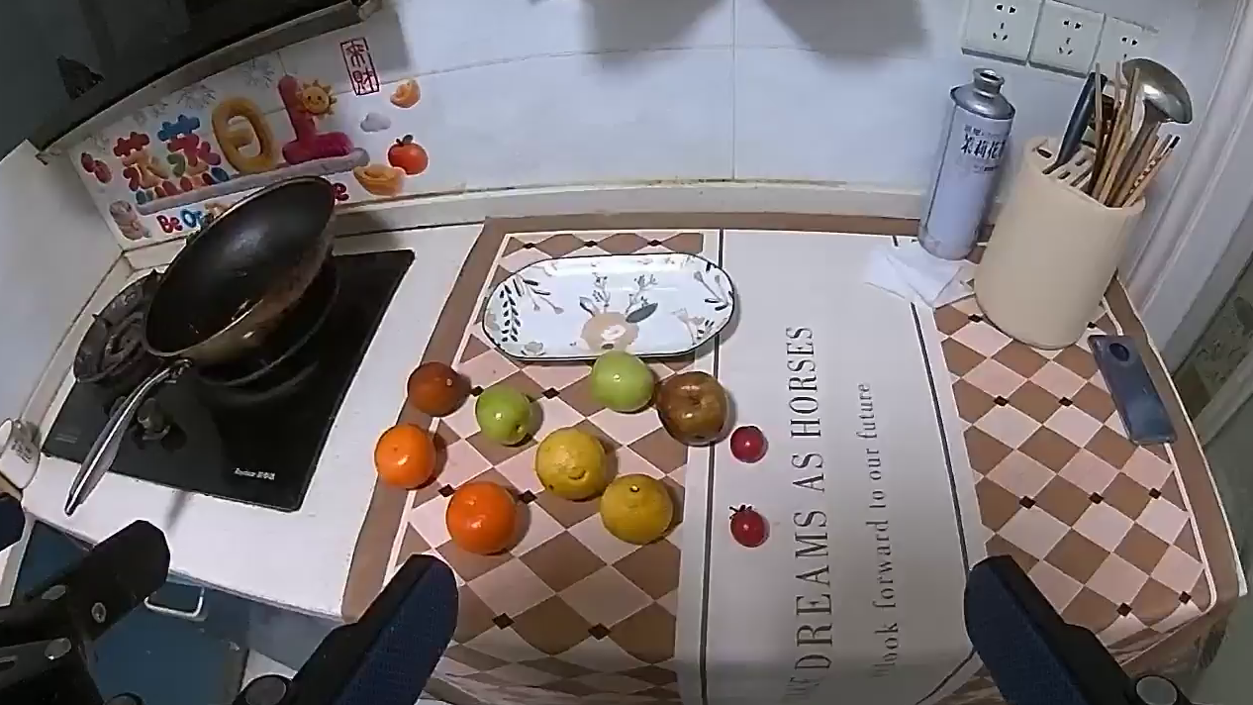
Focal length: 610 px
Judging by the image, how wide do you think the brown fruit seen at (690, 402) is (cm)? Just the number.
6.3

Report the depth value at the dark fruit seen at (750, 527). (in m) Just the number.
0.500

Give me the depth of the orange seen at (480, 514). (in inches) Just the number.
19.0

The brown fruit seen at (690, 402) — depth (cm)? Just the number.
53.4

